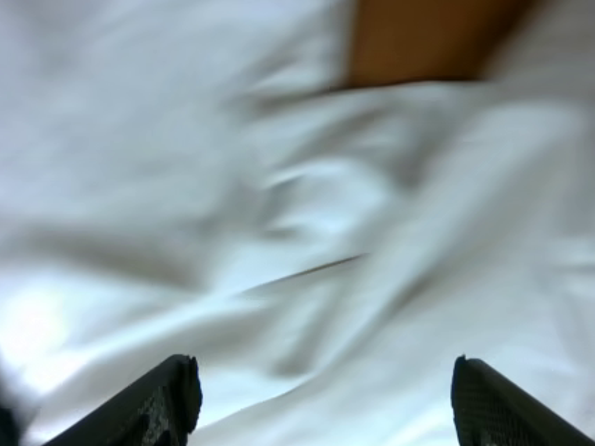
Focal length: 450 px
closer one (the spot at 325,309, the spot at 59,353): the spot at 325,309
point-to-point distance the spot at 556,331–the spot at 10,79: 30.1 centimetres
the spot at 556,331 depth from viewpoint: 21.2 centimetres
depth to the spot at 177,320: 25.5 centimetres
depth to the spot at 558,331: 21.2 centimetres
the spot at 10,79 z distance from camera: 23.6 centimetres
